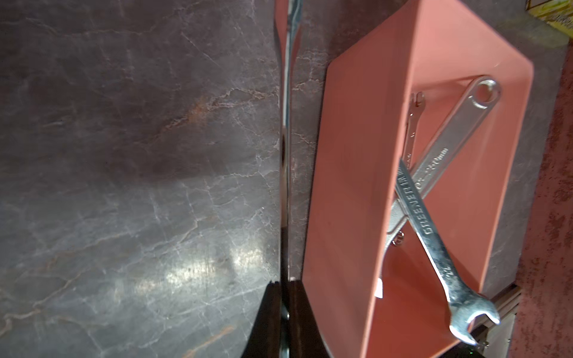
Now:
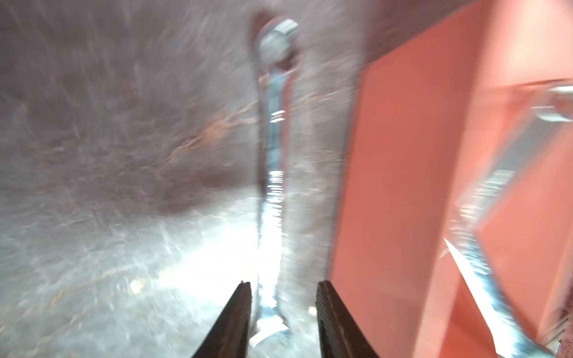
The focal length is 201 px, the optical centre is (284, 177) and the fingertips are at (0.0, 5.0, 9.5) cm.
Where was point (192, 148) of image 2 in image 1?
[179, 127]
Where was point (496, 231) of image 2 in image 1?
[438, 200]
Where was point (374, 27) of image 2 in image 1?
[335, 29]
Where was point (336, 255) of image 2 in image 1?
[309, 228]
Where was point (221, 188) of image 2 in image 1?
[206, 164]
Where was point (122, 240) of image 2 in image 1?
[114, 209]
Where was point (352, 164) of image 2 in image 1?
[319, 147]
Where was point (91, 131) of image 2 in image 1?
[87, 108]
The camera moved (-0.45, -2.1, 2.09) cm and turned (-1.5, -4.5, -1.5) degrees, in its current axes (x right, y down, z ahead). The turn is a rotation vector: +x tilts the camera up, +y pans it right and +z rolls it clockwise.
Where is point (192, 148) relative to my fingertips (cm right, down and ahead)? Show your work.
Same point in image 1: (179, 127)
Lens distortion: small
Without the rotation = (179, 127) rotated by (1.5, 4.5, 1.5) degrees = (199, 121)
Shift in y = 121 − 148 = -27 px
Pixels from centre = 121 − 177 = -56 px
Depth = (focal length × move down − pixels from centre × move ahead) ÷ shift = (201 × (-2.1) − (-56) × 2.09) ÷ (-27) = (-422.1 − (-117.04)) ÷ (-27) = -305.06 ÷ (-27) = 11.3 cm
Right of the camera = (x − centre x) × depth ÷ focal length = (192 − 284) × 11.3 ÷ 201 = -5.2 cm
Down from the camera = (y − centre y) × depth ÷ focal length = (148 − 177) × 11.3 ÷ 201 = -1.6 cm
Offset = (right, down, depth) − fingertips = (-5.2, -1.6, 11.3) − (0.0, 5.0, 9.5) = (-5.2, -6.6, 1.8) cm
Between the fingers? no
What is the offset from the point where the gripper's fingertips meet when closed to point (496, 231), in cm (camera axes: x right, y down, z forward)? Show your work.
Same point in image 1: (438, 200)
Lens distortion: small, but non-square pixels can throw off triangulation
Depth by eye ≈ 17.7 cm
Right of the camera ≈ 18.8 cm
Down from the camera ≈ 4.5 cm
Offset = (right, down, depth) − fingertips = (18.8, 4.5, 17.7) − (0.0, 5.0, 9.5) = (18.8, -0.5, 8.2) cm
Between the fingers? no
